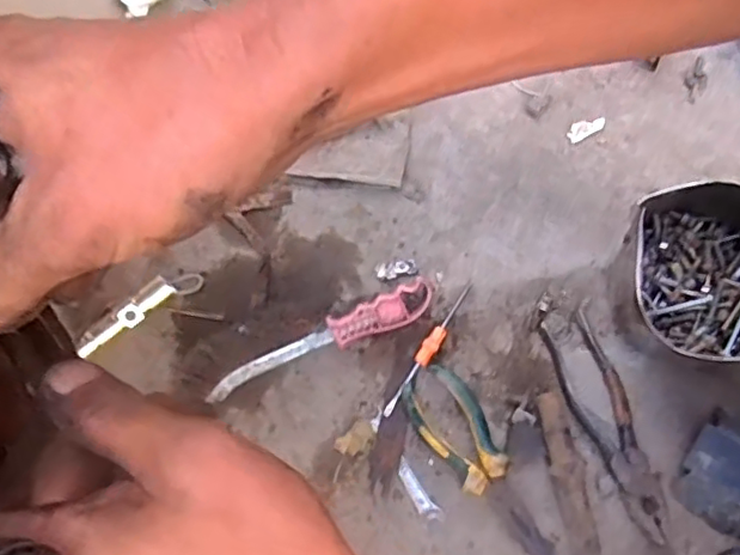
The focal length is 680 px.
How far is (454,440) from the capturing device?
0.566m

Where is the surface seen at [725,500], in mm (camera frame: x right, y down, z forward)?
(277, 174, 502)

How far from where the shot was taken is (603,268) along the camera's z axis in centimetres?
59.5

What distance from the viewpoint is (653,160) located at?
61.5 cm

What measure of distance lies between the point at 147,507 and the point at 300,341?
403mm

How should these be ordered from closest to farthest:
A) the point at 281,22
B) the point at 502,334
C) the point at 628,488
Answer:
1. the point at 281,22
2. the point at 628,488
3. the point at 502,334

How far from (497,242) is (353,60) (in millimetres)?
442

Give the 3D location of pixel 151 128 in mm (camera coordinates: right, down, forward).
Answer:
(-56, -38, 184)

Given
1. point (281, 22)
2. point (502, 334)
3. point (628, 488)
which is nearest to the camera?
point (281, 22)

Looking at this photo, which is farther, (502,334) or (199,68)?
(502,334)

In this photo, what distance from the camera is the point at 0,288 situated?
19.5cm

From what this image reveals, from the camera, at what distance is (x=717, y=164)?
614mm

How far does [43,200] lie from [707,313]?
50.1 centimetres

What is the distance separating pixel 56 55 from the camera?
0.188m

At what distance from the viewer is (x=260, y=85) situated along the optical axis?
0.186 m

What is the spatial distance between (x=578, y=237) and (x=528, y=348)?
11.4 cm

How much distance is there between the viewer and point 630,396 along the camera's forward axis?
0.565 metres

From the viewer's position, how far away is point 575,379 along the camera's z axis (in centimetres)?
57.0

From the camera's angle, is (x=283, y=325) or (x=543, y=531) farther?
(x=283, y=325)

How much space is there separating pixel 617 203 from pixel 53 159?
52.4 centimetres

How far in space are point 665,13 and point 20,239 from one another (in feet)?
0.668

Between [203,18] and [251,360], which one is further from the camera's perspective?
[251,360]

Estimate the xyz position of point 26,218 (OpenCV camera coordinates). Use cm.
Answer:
(-8.8, -1.5, 18.8)
